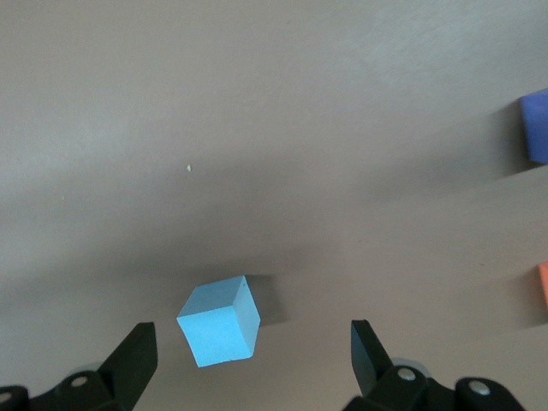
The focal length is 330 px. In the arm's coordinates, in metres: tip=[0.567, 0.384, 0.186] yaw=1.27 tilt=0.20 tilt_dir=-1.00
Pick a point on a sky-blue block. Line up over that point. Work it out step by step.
Sky-blue block: pixel (219, 318)
Going straight down, the gripper lands at: (286, 217)
Gap right in the picture ≈ -0.057 m
Gap up in the picture ≈ -0.079 m
Picture right, in the arm's axes = (cos(yaw), sin(yaw)) = (cos(1.27), sin(1.27)) = (0.296, 0.955)
Picture up, in the arm's axes = (-sin(yaw), cos(yaw)) = (-0.955, 0.296)
Move = gap right × picture right + gap up × picture up = -0.057 × (0.296, 0.955) + (-0.079) × (-0.955, 0.296) = (0.059, -0.078) m
Goal = tip + move = (0.567, 0.384) + (0.059, -0.078) = (0.626, 0.306) m
Distance to move = √(0.059² + (-0.078)²) = 0.098 m
Lined up before moving (within 0.02 m)? 0.098 ≥ 0.02, so no
